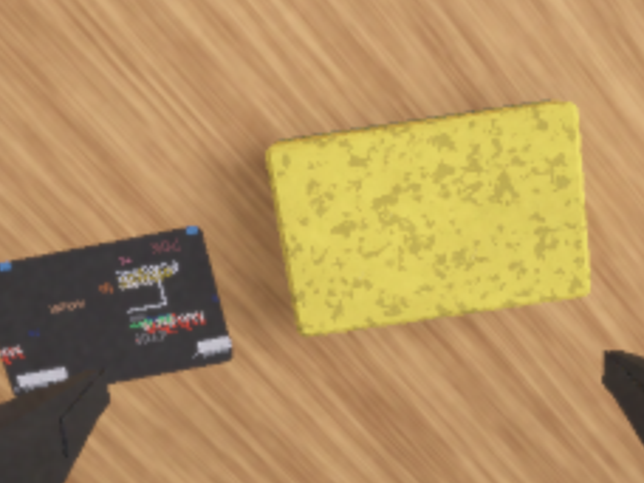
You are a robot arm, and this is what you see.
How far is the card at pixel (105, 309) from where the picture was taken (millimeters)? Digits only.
274
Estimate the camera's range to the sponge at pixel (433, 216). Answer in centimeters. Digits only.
23.5
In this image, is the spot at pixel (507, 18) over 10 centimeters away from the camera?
yes
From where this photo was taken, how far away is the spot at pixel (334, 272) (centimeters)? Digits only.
24.1
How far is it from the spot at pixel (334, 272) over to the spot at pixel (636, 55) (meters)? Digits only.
0.129
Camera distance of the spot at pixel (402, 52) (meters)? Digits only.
0.249
